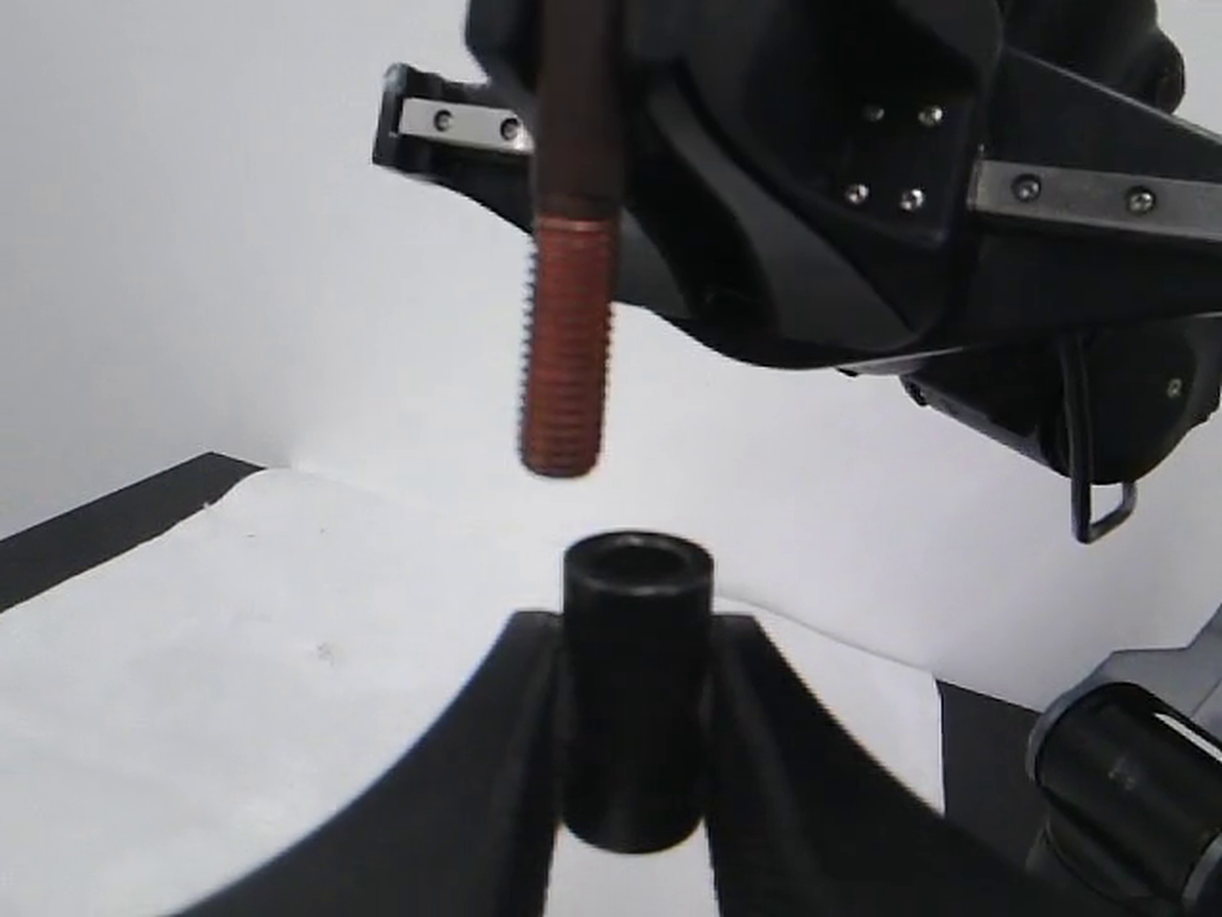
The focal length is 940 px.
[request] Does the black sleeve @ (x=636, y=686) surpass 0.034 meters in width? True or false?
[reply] False
